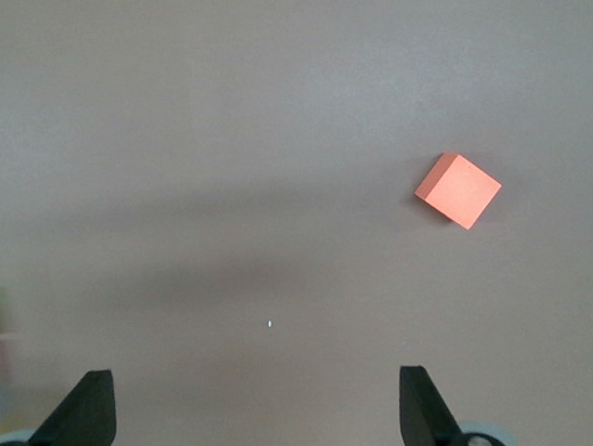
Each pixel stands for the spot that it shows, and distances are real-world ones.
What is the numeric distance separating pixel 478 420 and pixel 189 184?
479mm

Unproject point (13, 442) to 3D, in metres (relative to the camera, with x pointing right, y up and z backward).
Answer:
(-0.068, -0.053, -0.117)

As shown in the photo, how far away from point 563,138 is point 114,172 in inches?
21.59

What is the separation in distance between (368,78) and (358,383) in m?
0.39

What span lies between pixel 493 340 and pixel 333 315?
0.20 metres

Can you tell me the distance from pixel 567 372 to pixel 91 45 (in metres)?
0.72

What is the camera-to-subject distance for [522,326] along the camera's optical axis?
2.019 ft

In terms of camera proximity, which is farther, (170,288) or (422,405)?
(170,288)

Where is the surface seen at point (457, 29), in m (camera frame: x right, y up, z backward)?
(0.188, 0.226, -0.556)

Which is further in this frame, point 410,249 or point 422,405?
point 410,249

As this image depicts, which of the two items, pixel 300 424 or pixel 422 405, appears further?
pixel 300 424

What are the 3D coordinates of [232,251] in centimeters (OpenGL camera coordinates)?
(-8.1, -3.5, -61.3)

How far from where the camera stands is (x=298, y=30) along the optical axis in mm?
563

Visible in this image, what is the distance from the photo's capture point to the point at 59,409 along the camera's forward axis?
12.5 centimetres

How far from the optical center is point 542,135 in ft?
1.88

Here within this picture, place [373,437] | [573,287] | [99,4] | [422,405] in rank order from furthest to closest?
[373,437], [573,287], [99,4], [422,405]

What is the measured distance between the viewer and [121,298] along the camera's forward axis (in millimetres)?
630

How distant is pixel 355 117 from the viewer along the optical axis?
0.58 meters

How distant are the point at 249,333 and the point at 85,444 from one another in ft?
1.67

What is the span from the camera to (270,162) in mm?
592

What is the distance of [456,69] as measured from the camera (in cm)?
56.4

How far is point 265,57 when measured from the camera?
57.0 centimetres

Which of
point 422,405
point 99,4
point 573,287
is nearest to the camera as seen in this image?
point 422,405
